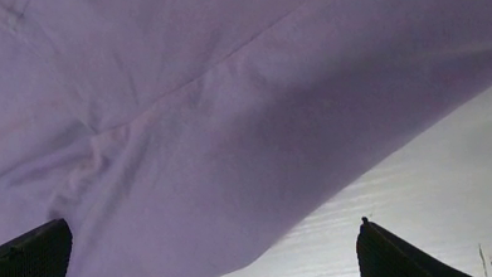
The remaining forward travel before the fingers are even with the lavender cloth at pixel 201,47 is ninety-eight millimetres.
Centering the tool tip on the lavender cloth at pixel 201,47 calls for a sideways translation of eight millimetres to the left.
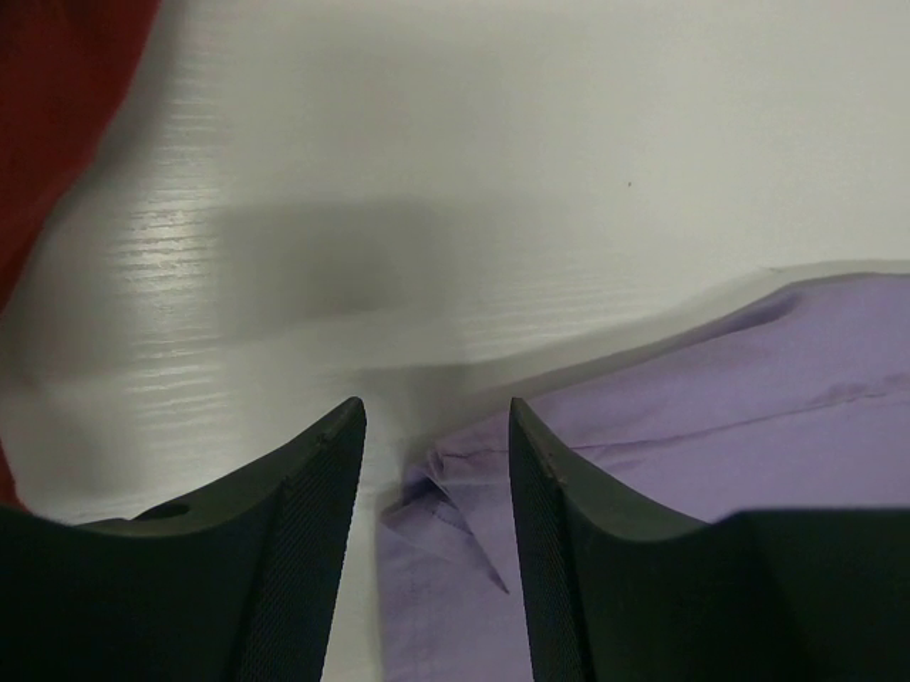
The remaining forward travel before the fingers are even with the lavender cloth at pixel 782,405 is fifty-four millimetres.
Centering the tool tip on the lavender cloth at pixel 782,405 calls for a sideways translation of one hundred fifty millimetres to the right.
